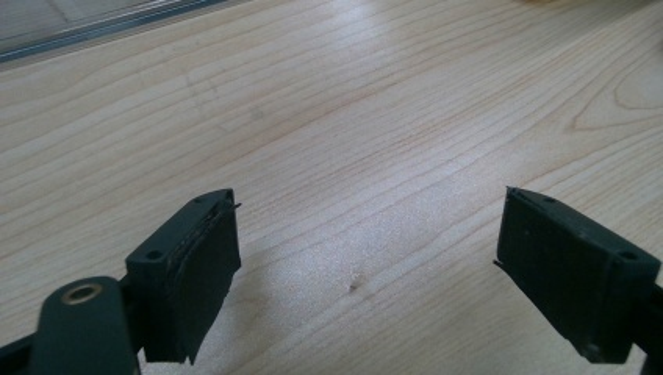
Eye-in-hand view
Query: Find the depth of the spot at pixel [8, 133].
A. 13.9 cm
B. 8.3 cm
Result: A
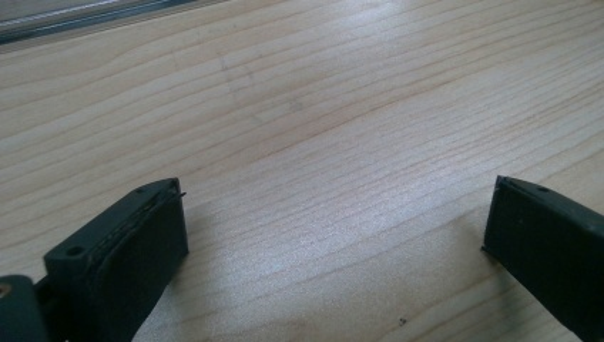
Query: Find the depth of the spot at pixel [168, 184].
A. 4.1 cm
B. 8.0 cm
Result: B
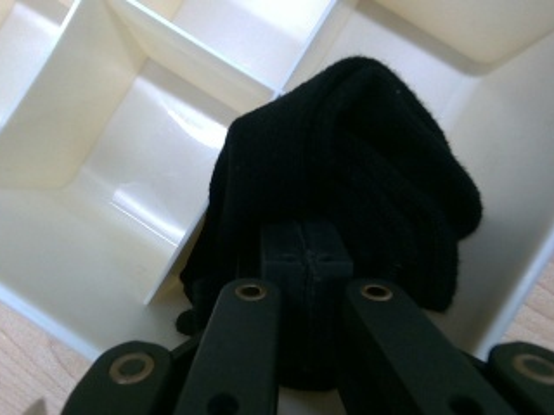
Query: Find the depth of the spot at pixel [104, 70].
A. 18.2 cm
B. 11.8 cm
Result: B
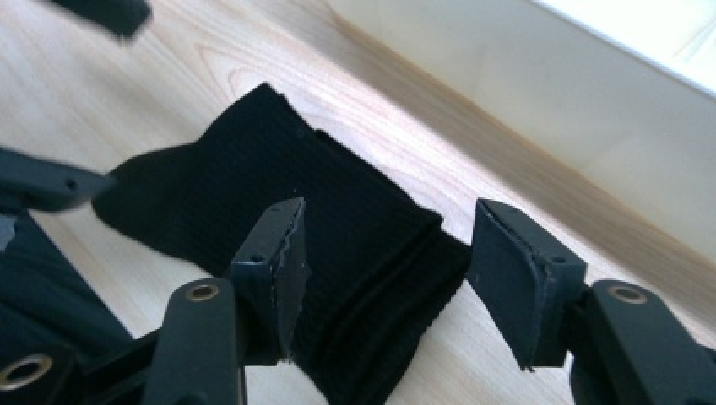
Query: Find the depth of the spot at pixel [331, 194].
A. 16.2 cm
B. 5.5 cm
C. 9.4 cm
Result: A
